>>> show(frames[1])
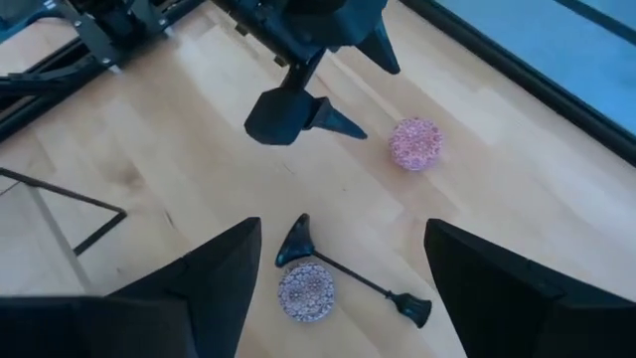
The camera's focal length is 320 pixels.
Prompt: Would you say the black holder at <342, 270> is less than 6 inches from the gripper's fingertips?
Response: no

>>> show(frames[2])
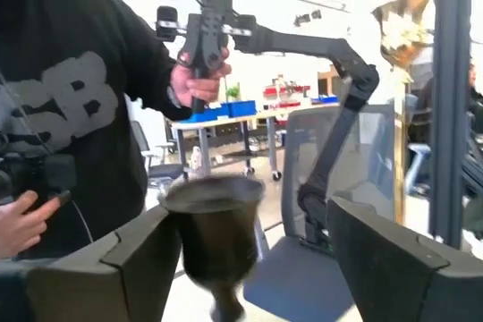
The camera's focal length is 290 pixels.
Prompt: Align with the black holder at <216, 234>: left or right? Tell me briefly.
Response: Hmm, left.

